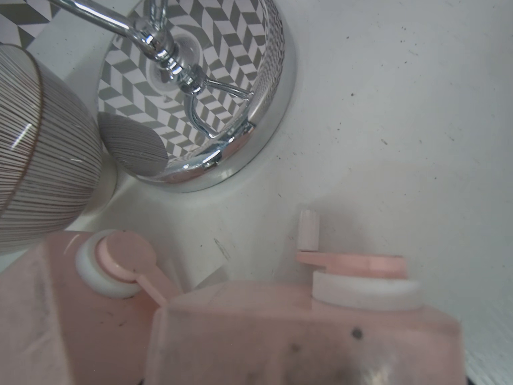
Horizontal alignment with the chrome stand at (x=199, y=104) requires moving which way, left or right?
Easy: left.

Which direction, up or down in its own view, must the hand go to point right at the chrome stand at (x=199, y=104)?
Go up to aim at the chrome stand at (x=199, y=104).

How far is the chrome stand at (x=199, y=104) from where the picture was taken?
148 millimeters.

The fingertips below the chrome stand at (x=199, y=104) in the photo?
Yes.

